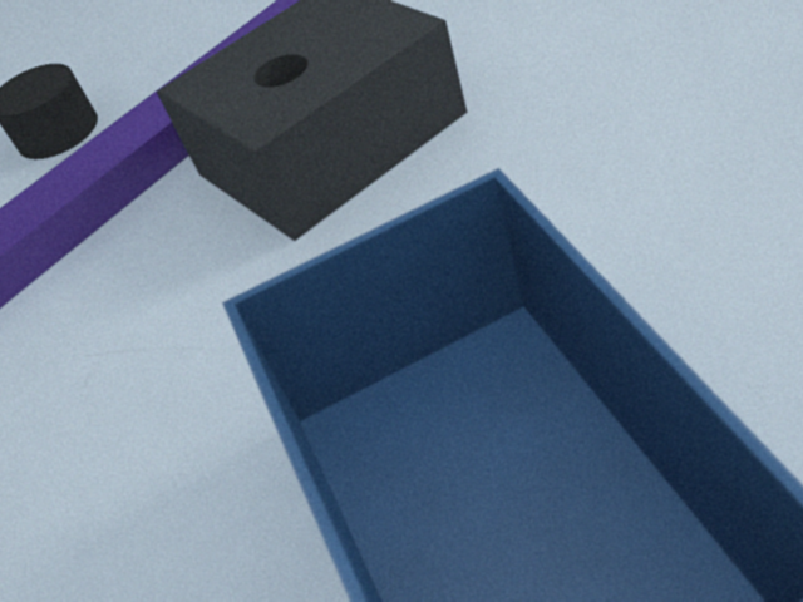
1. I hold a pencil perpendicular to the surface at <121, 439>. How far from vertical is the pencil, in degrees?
0
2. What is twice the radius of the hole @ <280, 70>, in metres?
0.017
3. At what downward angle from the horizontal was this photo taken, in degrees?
44
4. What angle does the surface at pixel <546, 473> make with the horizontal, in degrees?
0
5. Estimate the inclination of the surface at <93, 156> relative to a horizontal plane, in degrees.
0
